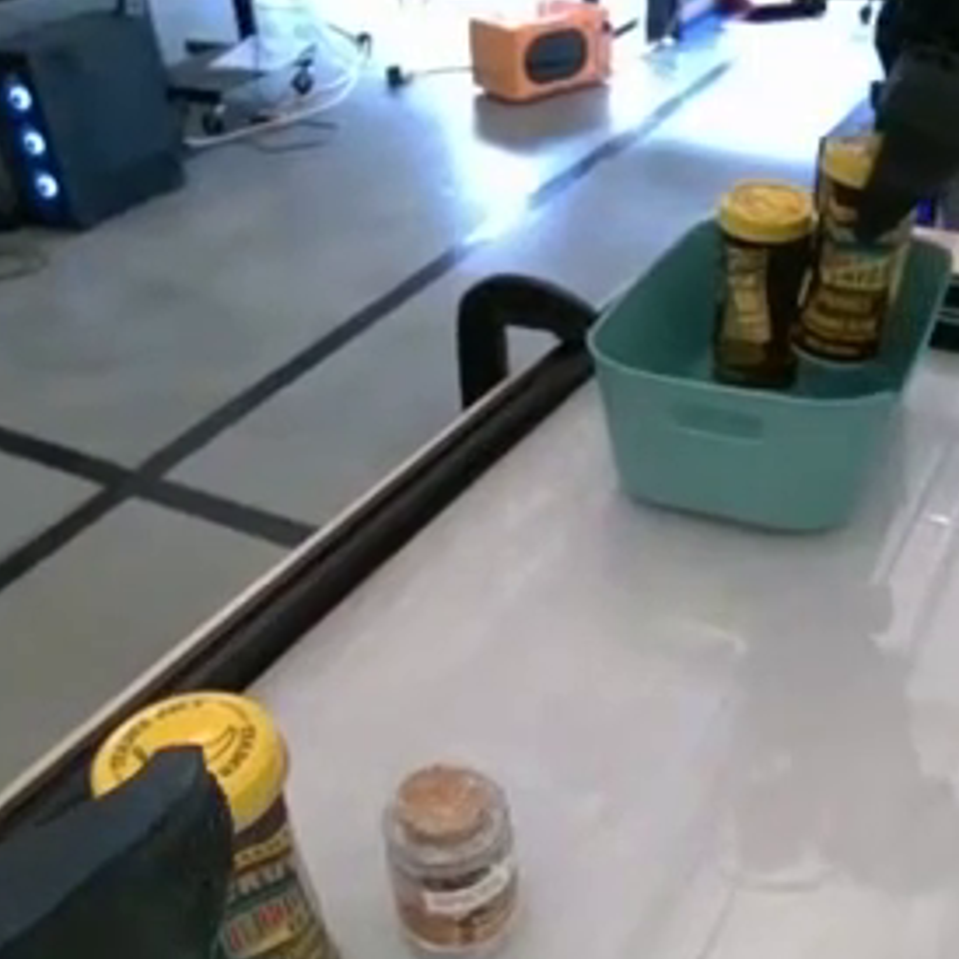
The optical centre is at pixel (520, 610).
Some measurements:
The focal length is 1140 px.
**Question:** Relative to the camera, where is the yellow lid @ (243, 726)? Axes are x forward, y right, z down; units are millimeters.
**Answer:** (307, -75, 32)

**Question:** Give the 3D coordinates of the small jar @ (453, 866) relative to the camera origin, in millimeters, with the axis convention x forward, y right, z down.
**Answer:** (345, -21, 78)

